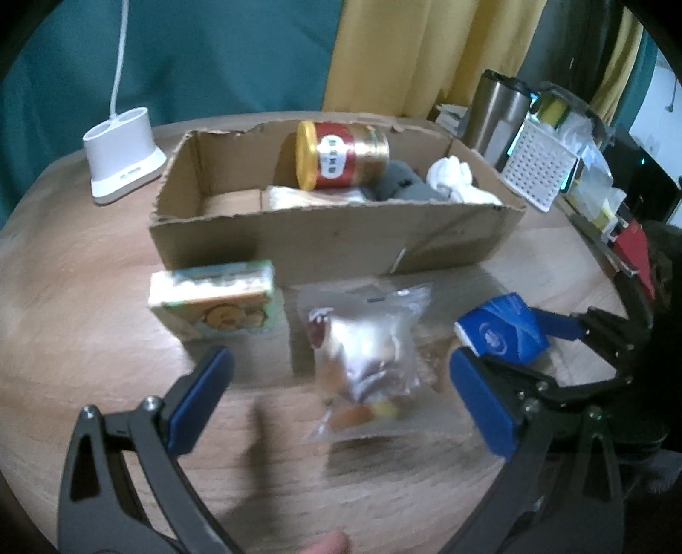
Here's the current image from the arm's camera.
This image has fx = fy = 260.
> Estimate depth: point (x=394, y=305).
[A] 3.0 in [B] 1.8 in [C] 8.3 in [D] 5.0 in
[D] 5.0 in
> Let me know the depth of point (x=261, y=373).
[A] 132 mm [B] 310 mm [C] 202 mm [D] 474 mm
[A] 132 mm
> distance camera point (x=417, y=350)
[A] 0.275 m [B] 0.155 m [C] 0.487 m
[B] 0.155 m
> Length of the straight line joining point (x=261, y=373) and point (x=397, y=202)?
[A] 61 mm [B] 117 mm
[B] 117 mm
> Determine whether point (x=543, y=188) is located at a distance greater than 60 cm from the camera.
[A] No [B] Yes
[A] No
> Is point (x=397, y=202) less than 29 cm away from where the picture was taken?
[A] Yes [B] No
[A] Yes
